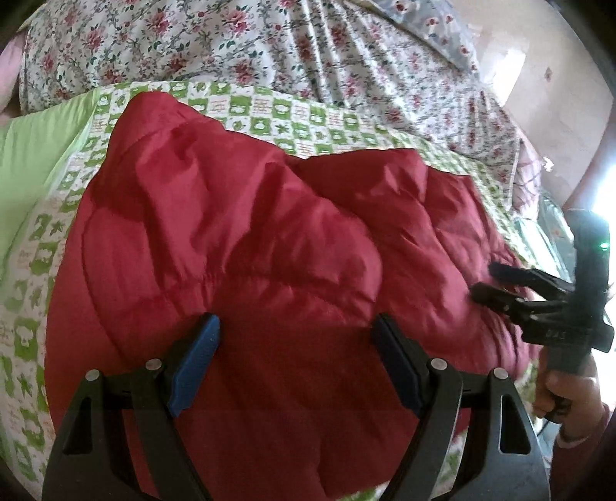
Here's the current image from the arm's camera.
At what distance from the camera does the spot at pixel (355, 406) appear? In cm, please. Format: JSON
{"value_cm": 9.6}
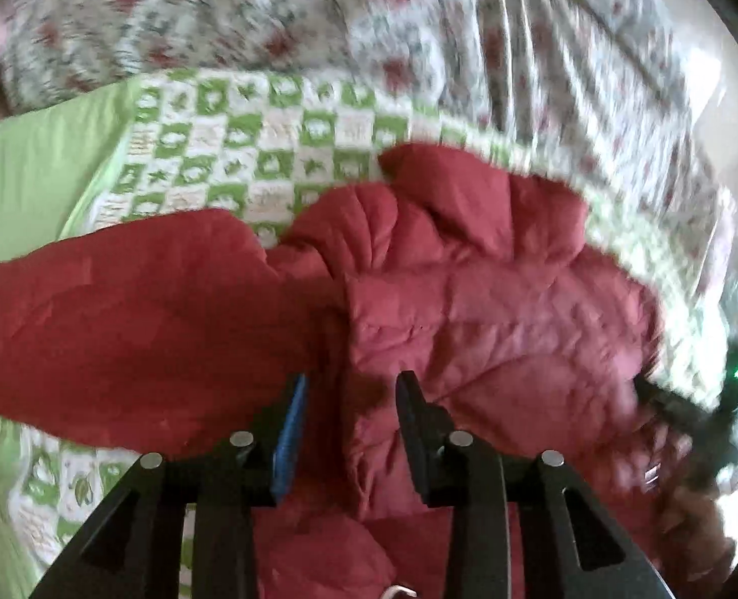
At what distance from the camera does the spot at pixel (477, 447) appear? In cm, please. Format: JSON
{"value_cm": 7.4}
